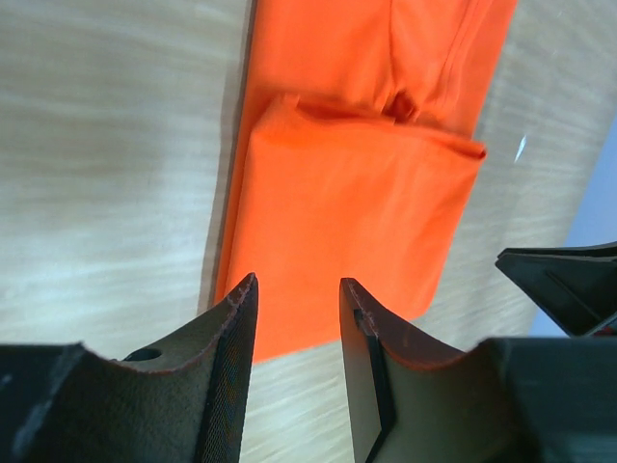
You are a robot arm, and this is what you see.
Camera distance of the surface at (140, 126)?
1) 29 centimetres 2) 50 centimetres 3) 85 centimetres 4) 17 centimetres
4) 17 centimetres
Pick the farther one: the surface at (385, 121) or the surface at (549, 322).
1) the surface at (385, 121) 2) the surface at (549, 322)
2) the surface at (549, 322)
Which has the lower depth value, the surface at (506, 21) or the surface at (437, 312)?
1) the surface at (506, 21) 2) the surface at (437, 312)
1) the surface at (506, 21)
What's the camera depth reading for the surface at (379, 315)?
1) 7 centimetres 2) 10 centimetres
2) 10 centimetres
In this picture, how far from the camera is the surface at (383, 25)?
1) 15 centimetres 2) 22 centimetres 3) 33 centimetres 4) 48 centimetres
2) 22 centimetres
